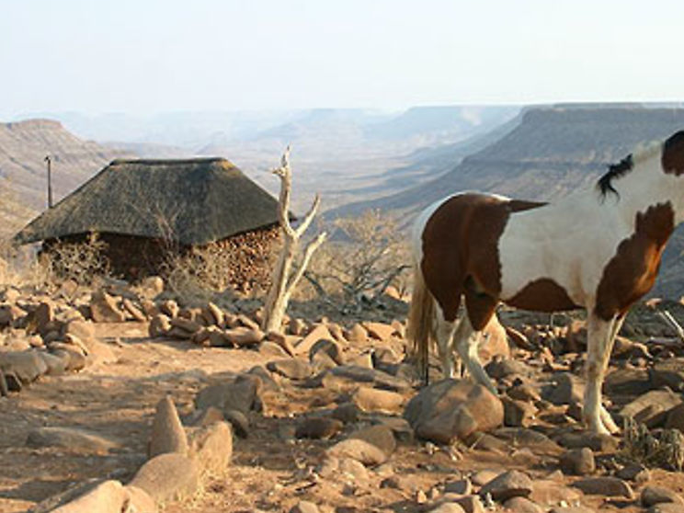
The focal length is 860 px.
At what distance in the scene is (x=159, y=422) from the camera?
169 inches

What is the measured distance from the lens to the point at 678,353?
818 cm

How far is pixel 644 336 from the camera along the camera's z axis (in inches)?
400

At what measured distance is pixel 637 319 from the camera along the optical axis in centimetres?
1124

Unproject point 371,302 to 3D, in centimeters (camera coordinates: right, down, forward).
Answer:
(46, 70, 1325)

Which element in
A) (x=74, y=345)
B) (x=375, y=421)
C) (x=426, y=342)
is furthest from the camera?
(x=74, y=345)

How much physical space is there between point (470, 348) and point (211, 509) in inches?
105

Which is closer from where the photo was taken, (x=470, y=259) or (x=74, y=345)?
(x=470, y=259)

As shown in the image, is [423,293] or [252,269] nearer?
[423,293]

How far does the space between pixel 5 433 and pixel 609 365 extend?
5146 mm

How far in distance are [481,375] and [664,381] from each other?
5.20 feet

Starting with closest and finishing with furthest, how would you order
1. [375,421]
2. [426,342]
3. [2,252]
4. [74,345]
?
[375,421], [426,342], [74,345], [2,252]

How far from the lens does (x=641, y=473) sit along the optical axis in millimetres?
4480

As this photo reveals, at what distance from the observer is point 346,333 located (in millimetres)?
9787

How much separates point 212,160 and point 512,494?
63.0ft

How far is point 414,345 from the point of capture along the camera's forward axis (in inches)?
255

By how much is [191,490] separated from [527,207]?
2961 mm

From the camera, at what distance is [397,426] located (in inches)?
200

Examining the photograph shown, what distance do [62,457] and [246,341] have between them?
4.17 m

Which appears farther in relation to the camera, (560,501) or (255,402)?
(255,402)

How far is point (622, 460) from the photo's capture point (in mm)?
4839

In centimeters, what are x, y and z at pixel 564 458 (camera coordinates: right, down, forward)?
(121, 110, 465)

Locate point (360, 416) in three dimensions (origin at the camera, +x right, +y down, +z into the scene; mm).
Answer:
(122, 1031, 5532)
